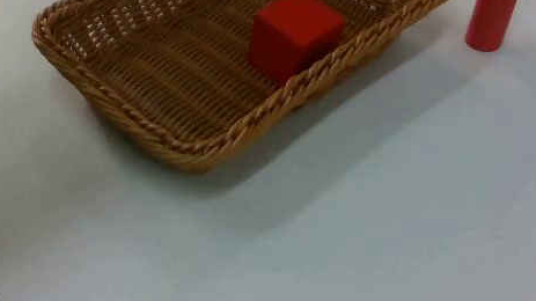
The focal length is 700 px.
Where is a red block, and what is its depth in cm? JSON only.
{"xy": [296, 29], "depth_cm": 51.1}
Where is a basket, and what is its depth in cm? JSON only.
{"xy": [149, 43], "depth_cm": 58.8}
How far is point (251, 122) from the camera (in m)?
0.465
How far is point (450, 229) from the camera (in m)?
0.470
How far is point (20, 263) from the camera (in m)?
0.461
